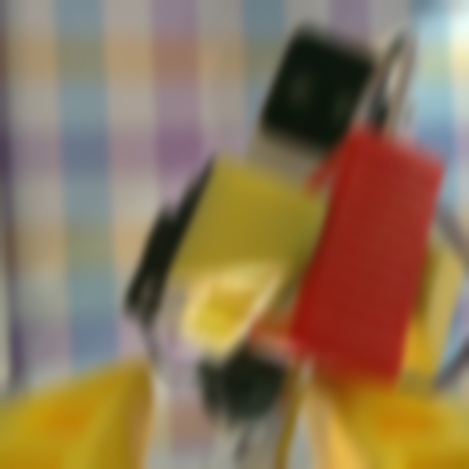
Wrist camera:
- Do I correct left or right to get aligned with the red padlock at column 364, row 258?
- right
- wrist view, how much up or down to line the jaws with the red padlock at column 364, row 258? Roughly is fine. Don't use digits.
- four centimetres up
